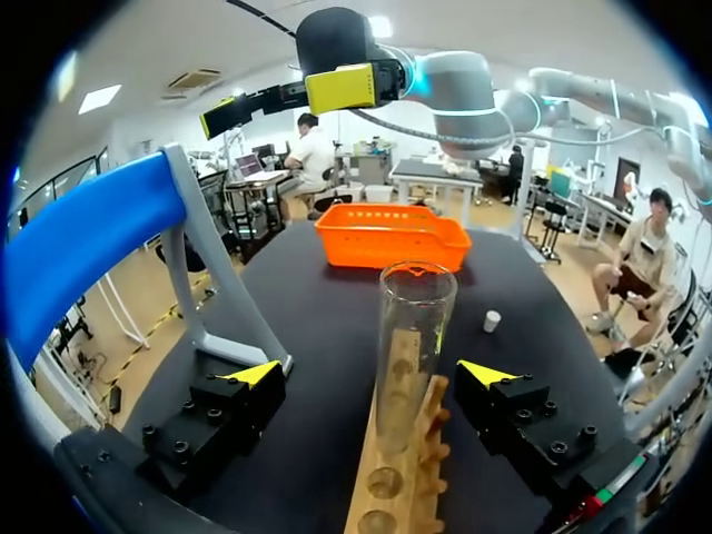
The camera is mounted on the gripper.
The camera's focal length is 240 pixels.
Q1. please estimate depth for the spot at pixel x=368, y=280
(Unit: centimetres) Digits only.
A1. 42.8

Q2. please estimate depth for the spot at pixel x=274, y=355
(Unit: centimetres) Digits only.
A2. 24.6

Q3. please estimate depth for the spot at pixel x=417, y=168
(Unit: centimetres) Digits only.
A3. 187.9

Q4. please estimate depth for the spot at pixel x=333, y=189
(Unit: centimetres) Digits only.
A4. 348.8

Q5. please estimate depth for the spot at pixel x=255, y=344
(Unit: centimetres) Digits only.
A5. 30.0

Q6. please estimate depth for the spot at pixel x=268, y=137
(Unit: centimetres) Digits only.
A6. 459.5

